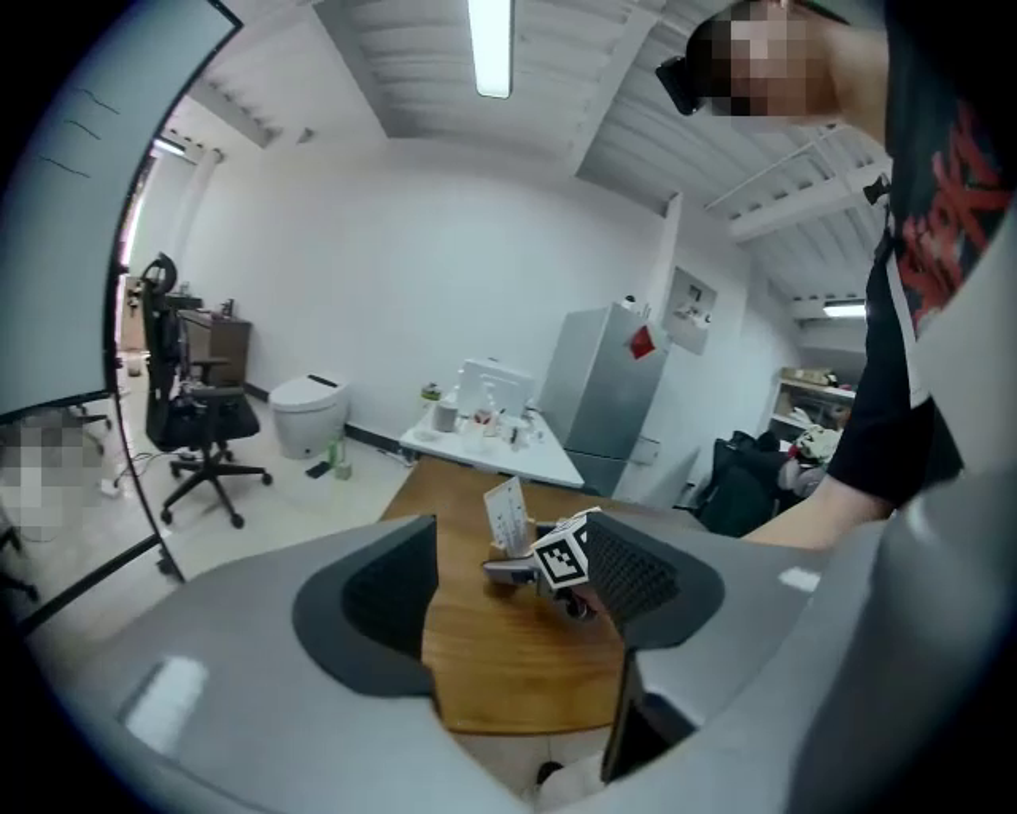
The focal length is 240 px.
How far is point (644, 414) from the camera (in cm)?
138.9
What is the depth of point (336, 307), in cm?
163.0
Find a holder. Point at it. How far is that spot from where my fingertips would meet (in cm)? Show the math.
Where the fingertips would meet: pixel (526, 513), depth ≈ 11.0 cm
Holder: pixel (504, 515), depth ≈ 36.2 cm
Forward = object depth - fingertip depth = 36.2 - 11.0 = 25.2 cm
Right of the fingertips ≈ -1.7 cm
Down from the fingertips ≈ 12.7 cm
Straight-line distance = √(forward² + right² + down²) = √(25.2² + (-1.7)² + 12.7²) = 28.3 cm
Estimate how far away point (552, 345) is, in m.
1.778
